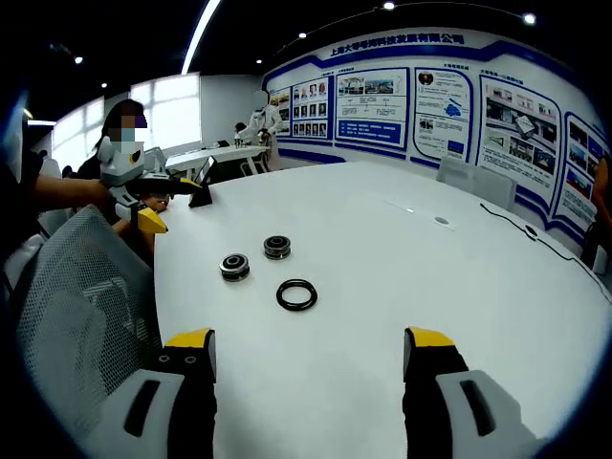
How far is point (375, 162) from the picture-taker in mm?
2363

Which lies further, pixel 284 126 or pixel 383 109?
pixel 284 126

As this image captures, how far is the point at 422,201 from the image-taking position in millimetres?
571

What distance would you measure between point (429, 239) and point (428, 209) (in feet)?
0.634

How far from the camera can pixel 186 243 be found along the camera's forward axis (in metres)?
0.334

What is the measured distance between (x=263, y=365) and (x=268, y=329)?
0.142 feet

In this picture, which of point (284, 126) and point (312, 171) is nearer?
point (312, 171)

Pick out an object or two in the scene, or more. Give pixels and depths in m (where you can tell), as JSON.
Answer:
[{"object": "loose black rubber ring", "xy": [296, 295]}, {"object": "white counter", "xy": [402, 258], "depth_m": 0.306}]

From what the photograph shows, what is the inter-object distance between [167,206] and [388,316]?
0.642m

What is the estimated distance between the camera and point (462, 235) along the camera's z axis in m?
0.380

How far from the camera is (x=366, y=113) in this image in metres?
2.143

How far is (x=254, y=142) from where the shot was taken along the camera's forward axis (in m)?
2.266

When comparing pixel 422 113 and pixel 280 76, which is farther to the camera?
pixel 280 76

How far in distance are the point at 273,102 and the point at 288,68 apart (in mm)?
834

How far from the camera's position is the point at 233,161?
7.252ft

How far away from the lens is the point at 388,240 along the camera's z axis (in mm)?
357

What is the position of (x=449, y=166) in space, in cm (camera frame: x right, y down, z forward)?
(74.1, -37.0, 83.6)

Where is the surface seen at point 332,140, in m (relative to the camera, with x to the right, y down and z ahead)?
(0.334, -1.437, 2.755)
